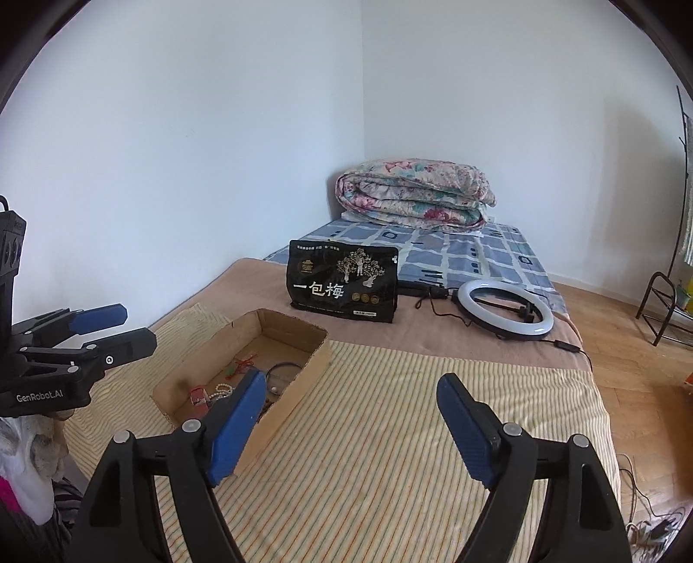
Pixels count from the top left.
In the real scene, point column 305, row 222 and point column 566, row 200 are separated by 155.2 centimeters, point to point.
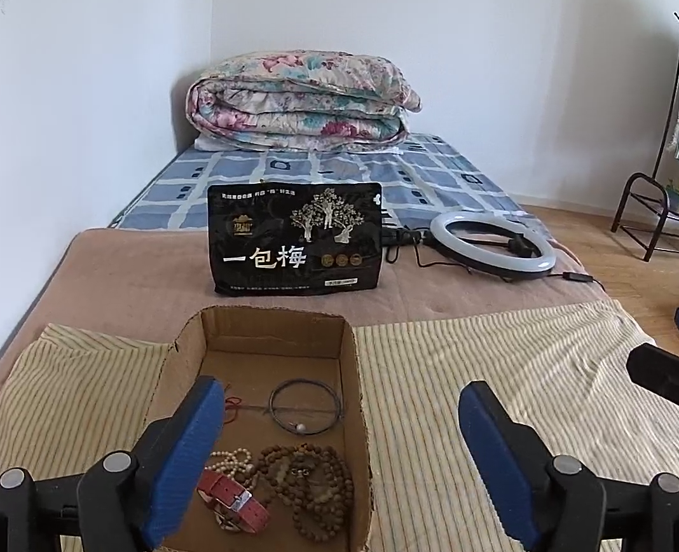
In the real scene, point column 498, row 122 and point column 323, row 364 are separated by 169.7 centimeters, point to point.
